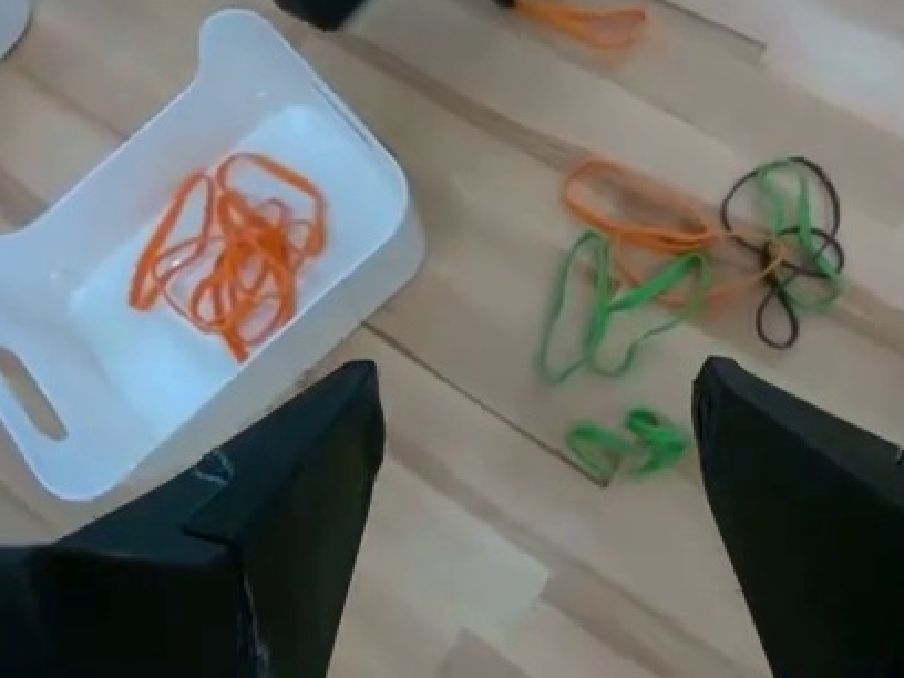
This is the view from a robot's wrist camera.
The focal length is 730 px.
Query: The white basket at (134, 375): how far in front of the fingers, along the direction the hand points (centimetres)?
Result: Around 24.0 centimetres forward.
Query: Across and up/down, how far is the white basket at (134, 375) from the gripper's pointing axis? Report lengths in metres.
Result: Go 0.194 metres to the left and 0.125 metres down.
